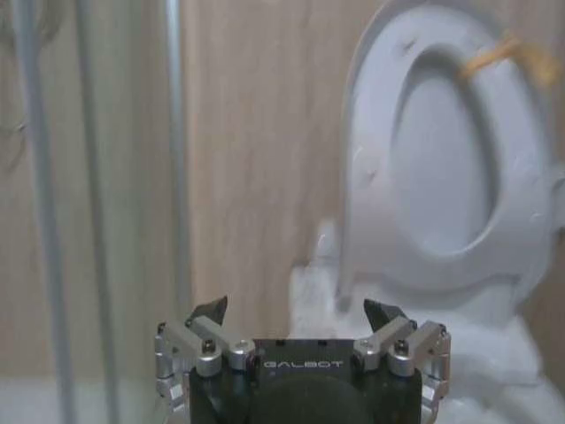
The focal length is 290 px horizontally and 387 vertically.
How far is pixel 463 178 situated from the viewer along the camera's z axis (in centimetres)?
57.8

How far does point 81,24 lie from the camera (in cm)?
44.8

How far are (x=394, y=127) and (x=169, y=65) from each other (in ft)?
1.981

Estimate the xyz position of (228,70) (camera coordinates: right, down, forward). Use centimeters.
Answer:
(-16.1, -30.9, 83.7)

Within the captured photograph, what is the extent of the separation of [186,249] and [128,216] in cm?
26.4

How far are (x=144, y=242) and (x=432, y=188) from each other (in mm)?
668

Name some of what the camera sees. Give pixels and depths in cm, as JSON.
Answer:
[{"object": "lid", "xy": [442, 159], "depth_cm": 58.4}]

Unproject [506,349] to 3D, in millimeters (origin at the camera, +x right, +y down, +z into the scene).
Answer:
(387, 179, 488)

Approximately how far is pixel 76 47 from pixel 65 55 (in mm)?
22

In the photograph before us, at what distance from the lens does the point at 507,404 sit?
49.0cm

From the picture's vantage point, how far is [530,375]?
0.467 meters

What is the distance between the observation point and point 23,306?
88.1 cm

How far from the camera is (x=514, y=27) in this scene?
0.821m

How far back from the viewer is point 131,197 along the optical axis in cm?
62.7

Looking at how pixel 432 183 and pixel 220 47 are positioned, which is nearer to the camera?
pixel 432 183

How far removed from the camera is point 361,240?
510 millimetres

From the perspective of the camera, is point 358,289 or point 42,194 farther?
point 358,289
